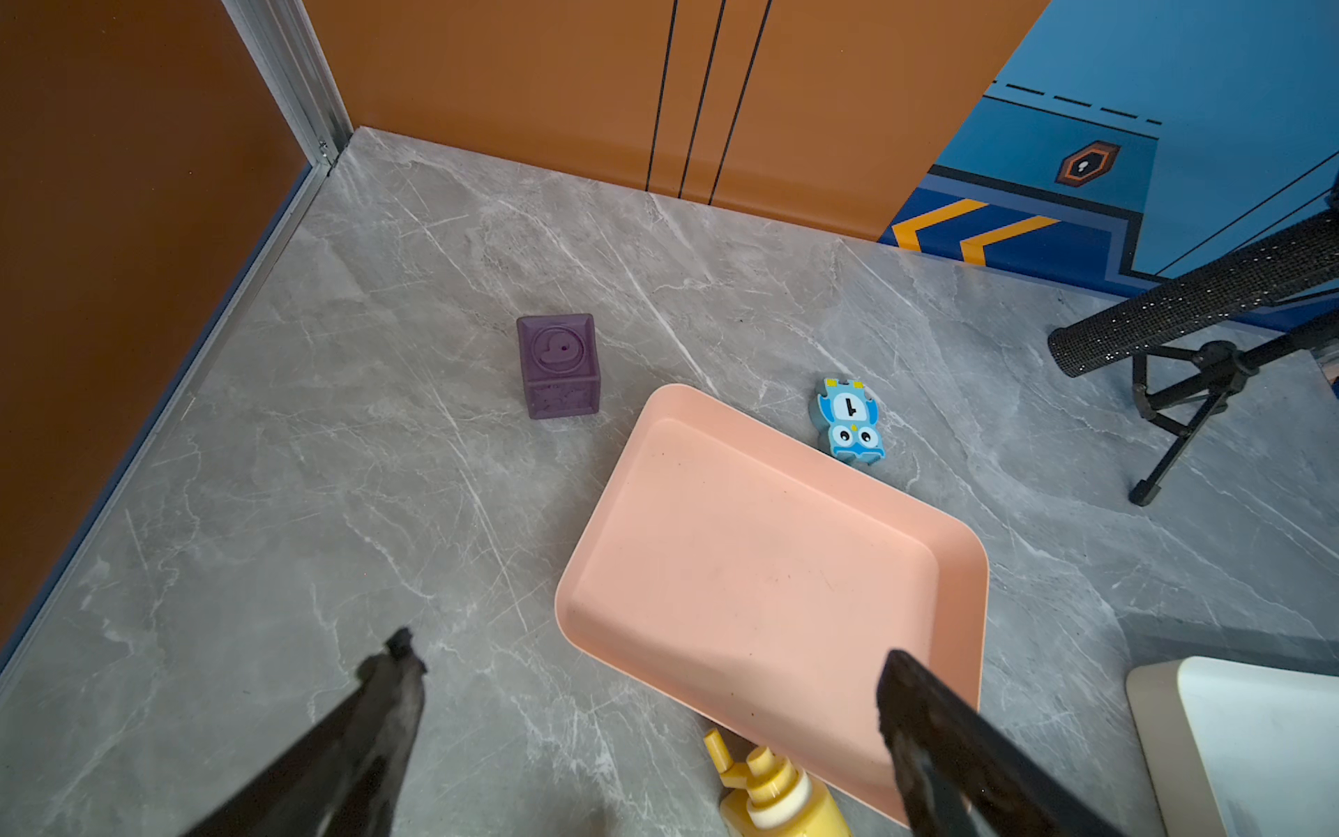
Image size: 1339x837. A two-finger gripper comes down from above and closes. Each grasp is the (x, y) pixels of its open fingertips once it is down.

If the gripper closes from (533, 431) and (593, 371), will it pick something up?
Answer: No

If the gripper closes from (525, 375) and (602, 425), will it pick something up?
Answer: No

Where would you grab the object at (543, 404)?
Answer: [[510, 375], [608, 368]]

